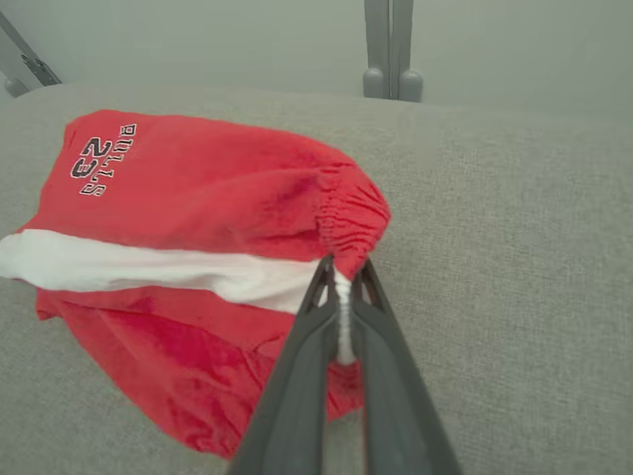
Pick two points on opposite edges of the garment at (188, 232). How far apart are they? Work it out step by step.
Physical span ~ 15.5 cm
Opposite edges: (99, 363), (260, 128)
Span in pixels = sqrt((260 - 99)**2 + (363 - 128)**2) = 285 px
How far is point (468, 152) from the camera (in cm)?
26.3
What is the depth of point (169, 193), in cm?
18.0
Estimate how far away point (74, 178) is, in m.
0.229
